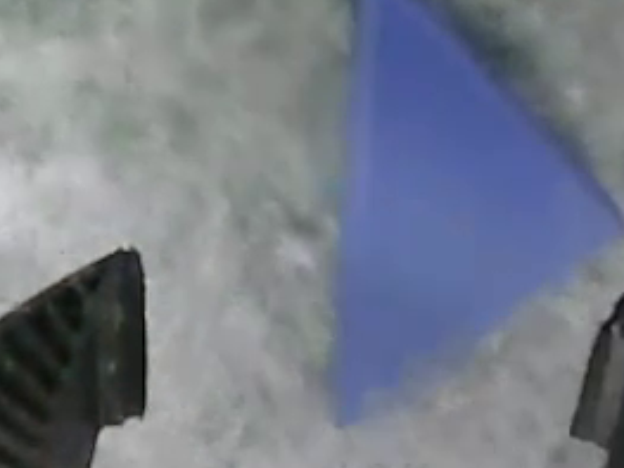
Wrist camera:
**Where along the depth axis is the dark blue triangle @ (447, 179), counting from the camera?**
14.1 cm.

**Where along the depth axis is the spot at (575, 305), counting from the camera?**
15.7 cm.

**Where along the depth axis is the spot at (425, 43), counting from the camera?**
12.9 cm.

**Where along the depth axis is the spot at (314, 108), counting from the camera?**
13.7 cm.

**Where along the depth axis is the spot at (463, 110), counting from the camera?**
13.5 cm.

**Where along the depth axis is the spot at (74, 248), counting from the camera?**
14.8 cm.

